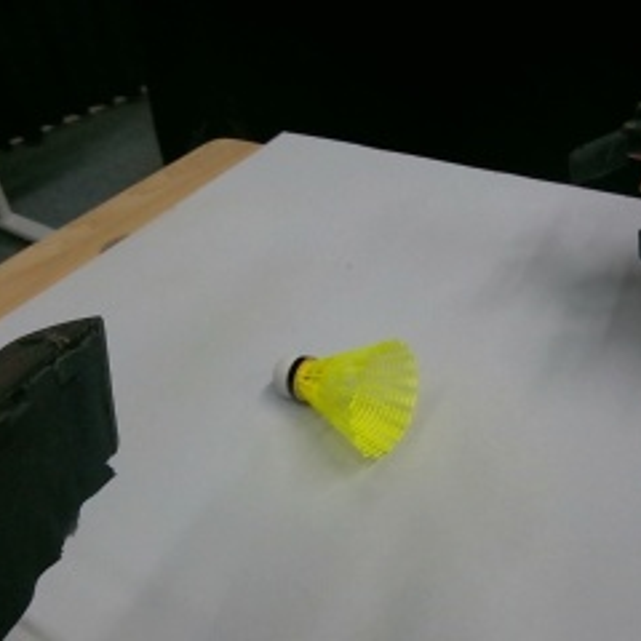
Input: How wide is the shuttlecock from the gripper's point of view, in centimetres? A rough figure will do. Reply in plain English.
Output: The shuttlecock has a width of 6 centimeters.
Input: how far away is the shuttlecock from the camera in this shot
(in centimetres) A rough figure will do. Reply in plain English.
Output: From the viewpoint of this photo, the shuttlecock is 32 centimeters away.
